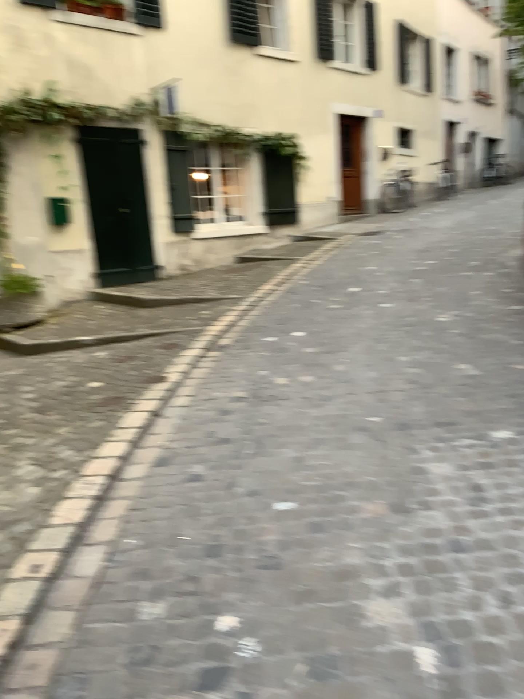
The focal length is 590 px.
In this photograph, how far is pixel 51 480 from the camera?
9.85ft

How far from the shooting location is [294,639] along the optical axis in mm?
1793

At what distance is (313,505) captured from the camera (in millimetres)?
2533

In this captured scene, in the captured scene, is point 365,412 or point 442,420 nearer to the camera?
point 442,420

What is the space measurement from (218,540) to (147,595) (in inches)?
14.8

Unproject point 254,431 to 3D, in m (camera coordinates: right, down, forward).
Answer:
(-0.05, 0.49, 3.40)

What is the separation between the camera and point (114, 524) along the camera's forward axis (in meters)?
2.55

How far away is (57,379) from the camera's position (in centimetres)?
472

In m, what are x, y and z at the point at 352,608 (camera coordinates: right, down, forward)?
(0.29, 0.84, 1.89)

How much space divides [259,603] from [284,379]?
2338mm

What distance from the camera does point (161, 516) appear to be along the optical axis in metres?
2.59

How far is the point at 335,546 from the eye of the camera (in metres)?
2.23

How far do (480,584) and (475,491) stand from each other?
0.62 m

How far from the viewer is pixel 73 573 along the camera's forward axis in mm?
2236

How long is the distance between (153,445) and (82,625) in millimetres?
1438

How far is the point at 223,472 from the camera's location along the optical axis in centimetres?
294

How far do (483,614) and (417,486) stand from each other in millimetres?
814

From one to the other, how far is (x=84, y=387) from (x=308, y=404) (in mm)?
1804

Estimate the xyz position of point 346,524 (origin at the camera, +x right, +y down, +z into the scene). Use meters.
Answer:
(0.34, 0.71, 2.36)
